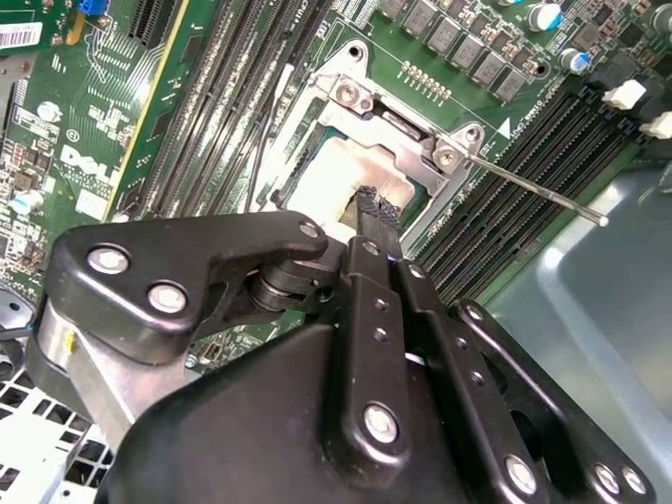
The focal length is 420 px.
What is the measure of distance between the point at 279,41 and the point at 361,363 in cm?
12.5

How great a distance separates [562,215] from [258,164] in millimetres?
133

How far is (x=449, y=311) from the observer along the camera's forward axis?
0.119m

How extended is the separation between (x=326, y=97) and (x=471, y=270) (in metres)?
0.104

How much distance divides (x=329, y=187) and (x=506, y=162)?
7.3 cm

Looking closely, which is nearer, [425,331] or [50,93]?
[425,331]

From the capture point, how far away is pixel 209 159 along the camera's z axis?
0.171m

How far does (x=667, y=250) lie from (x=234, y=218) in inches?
5.81

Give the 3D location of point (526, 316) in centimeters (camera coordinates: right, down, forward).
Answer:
(8.5, 3.0, 18.4)

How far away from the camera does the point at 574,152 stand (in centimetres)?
16.5

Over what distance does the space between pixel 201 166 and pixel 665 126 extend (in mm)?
174

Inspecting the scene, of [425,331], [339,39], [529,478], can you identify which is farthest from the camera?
[339,39]

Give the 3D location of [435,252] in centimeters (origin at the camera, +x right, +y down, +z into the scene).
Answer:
(4.7, 0.1, 19.2)

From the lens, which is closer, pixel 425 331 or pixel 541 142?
pixel 425 331

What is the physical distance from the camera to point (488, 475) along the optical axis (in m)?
0.063

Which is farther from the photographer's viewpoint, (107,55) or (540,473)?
(107,55)

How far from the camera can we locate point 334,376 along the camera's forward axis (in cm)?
7.3

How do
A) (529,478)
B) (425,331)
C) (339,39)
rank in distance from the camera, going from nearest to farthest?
(529,478)
(425,331)
(339,39)

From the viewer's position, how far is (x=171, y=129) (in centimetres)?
16.4

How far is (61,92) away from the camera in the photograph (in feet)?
0.531

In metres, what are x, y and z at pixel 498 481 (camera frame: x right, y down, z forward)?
(0.025, 0.035, 0.062)

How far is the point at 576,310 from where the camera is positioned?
6.48 inches

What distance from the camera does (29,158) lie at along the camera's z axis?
0.572ft
